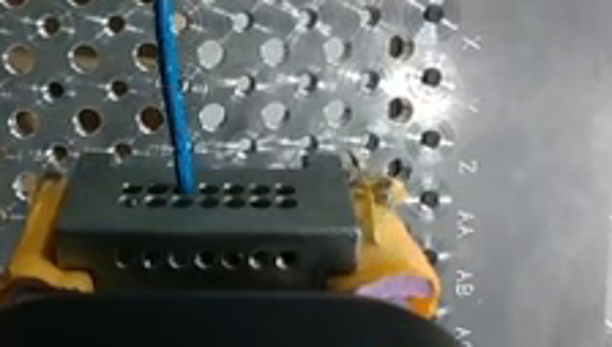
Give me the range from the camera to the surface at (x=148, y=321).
8.4 cm.

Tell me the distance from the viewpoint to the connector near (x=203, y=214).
11.8 cm.

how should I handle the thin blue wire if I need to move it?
Grip it gently near its lower end and avoid bending it sharply.

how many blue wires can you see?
Just one.

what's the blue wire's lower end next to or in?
It's in or right at one of the holes in the dark connector block.

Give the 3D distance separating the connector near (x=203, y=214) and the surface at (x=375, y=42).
17.4 cm.

